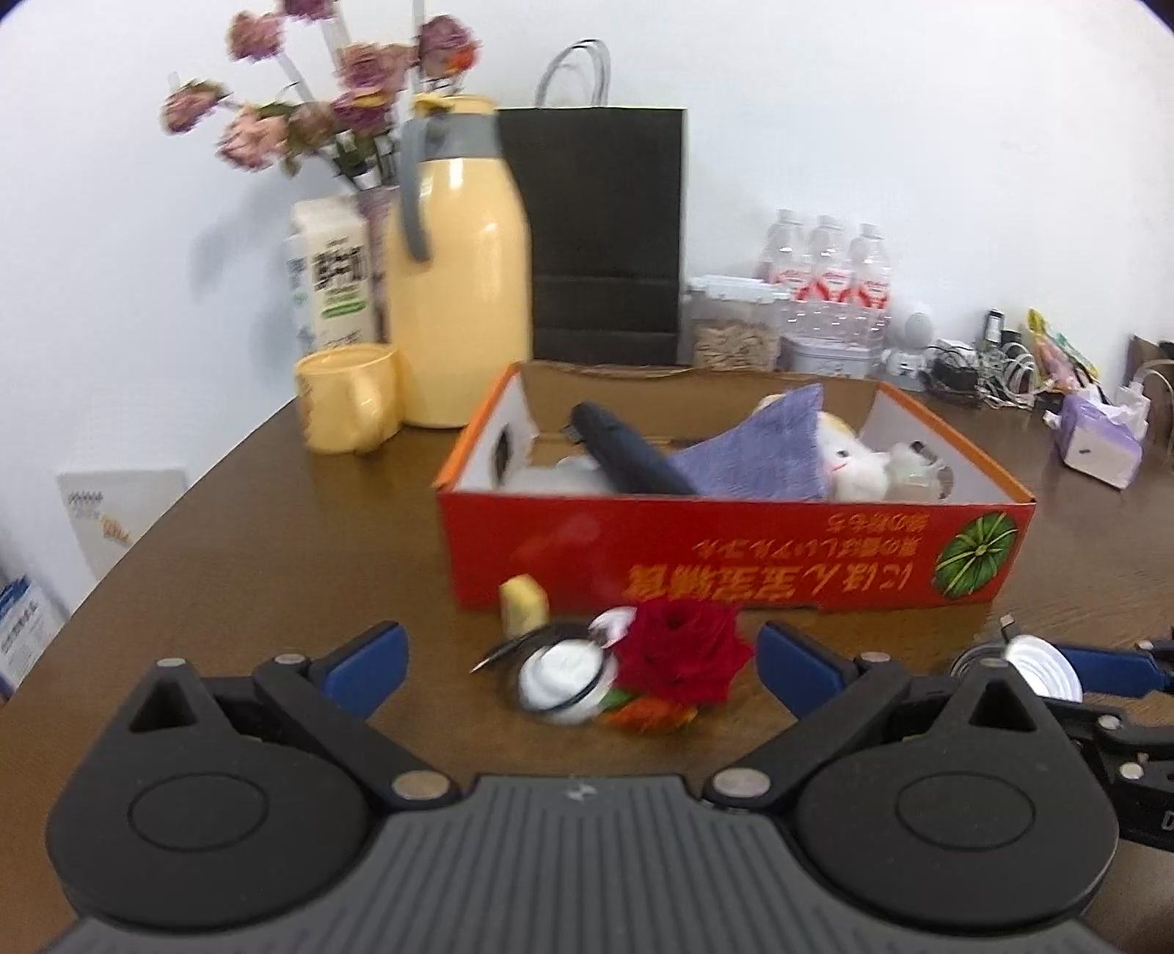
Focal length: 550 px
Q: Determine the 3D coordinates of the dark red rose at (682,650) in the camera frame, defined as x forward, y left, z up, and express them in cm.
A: (21.4, -4.0, -6.5)
